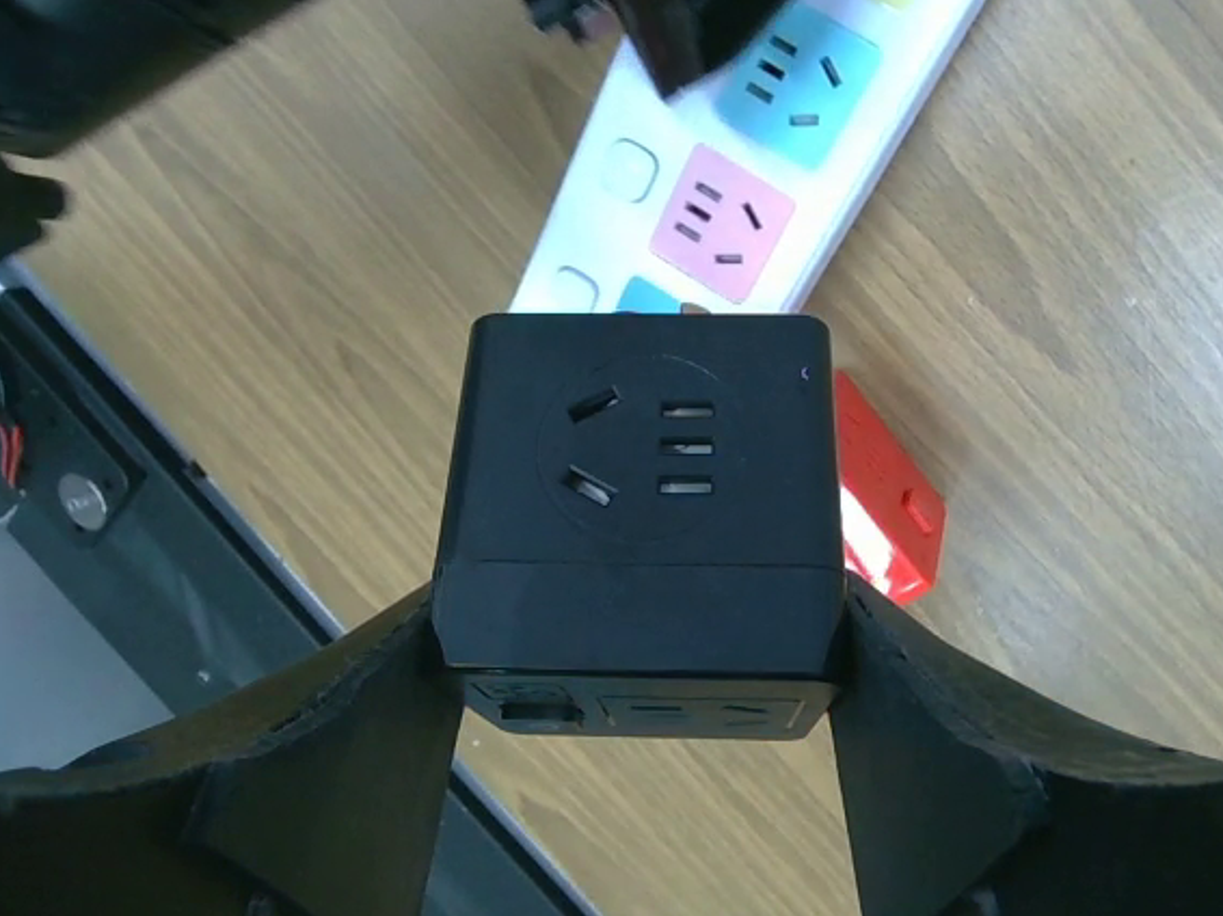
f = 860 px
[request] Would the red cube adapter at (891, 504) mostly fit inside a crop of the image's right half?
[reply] Yes
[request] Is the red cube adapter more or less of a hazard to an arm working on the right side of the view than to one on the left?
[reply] More
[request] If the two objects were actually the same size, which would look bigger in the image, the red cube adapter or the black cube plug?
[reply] The black cube plug
